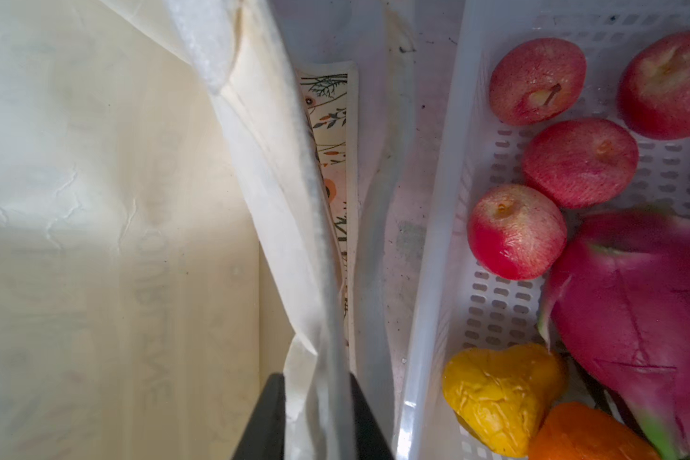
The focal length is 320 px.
### Viewed from the camera, which direction does the magenta dragon fruit at <646, 303> move if it trades places with the red apple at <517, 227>: left or right?
Left.

### If y grows downward from the top of the photo, does the magenta dragon fruit at <646, 303> have a smaller y than the red apple?
No.

### If this photo were rotated a quarter turn anticlockwise, which part would the red apple end up in, bottom or top?
Top.

### If you cropped rows off the bottom of the photo one at a time, which of the red apple or the magenta dragon fruit at <646, 303> would disappear first?
The magenta dragon fruit.

